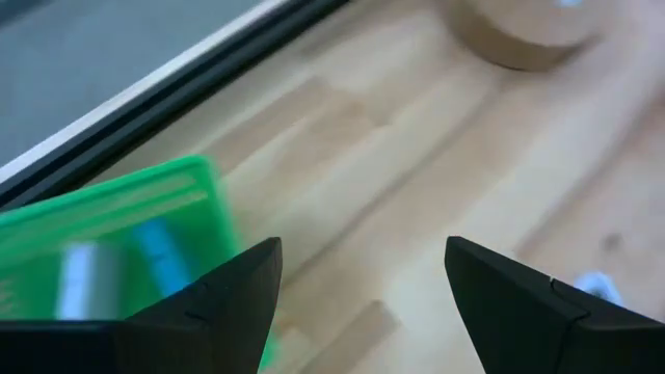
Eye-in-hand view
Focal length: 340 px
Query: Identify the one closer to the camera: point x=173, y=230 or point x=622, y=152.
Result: point x=173, y=230
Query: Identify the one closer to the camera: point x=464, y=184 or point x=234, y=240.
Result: point x=234, y=240
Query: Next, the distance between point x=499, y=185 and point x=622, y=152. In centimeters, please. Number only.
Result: 11.3
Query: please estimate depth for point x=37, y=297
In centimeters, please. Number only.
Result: 20.2
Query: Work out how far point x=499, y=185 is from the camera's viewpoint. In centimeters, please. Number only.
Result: 24.9
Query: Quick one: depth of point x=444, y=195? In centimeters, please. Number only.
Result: 24.3
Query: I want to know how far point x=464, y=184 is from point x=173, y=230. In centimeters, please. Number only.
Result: 20.5
